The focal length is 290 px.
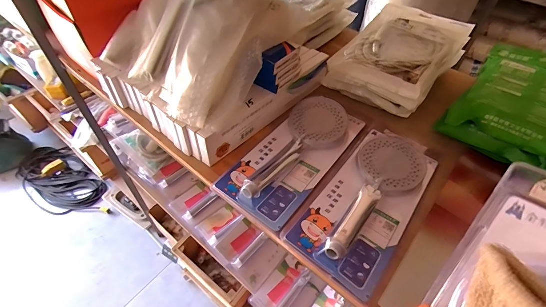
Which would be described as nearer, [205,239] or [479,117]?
[479,117]

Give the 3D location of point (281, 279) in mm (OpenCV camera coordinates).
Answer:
(26, 368, 857)

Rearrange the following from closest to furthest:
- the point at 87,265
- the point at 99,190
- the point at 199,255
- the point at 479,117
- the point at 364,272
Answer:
the point at 364,272 < the point at 479,117 < the point at 199,255 < the point at 87,265 < the point at 99,190

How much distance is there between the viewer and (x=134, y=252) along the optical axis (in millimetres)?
1554

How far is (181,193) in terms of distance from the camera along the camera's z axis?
104.1 cm

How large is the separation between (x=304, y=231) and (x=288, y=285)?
1.638ft

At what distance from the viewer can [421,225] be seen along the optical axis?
0.434 meters

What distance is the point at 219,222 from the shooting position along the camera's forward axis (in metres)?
0.946

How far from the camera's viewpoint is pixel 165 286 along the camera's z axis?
1437 mm

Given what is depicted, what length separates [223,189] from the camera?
46.0cm

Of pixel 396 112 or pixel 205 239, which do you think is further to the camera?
pixel 205 239

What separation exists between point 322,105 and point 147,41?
0.324 meters

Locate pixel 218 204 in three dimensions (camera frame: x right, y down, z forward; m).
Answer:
(-0.182, 0.170, 0.980)

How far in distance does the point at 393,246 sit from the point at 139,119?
499 millimetres

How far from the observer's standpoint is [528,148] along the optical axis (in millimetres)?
460

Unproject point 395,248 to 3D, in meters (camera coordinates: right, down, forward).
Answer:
(0.170, 0.132, 0.408)

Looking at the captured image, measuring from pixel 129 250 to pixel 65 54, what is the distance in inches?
45.12

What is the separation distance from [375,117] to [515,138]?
22.7cm

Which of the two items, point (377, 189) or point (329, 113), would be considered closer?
point (377, 189)

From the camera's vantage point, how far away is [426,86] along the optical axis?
55.0cm

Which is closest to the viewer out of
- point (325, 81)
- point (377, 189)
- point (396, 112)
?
point (377, 189)

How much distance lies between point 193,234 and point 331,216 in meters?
0.628

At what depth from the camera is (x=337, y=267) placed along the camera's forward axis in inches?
14.86
